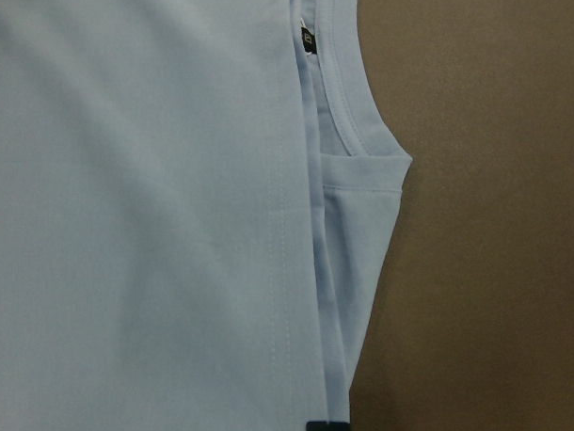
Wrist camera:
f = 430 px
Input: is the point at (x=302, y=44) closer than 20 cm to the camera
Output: No.
